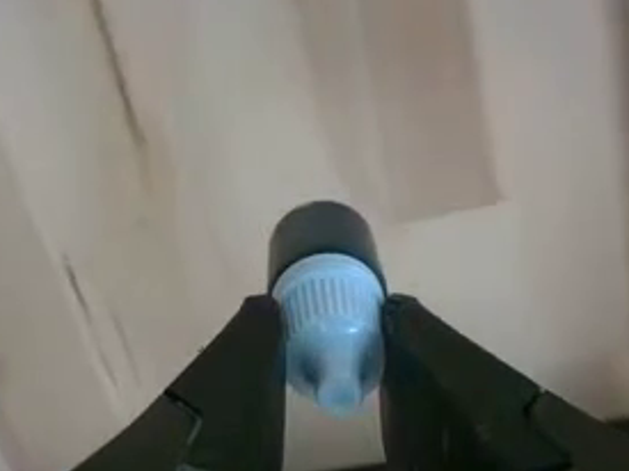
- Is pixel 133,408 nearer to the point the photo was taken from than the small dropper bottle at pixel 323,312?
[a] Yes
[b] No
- b
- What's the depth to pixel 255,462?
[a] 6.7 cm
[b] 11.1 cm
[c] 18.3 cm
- a
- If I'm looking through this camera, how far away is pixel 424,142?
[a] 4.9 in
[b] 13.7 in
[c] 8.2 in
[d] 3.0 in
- c
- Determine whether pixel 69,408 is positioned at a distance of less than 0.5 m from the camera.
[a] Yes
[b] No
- a
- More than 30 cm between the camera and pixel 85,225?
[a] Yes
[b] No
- b
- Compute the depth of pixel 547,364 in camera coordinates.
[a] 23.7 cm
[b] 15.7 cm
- a
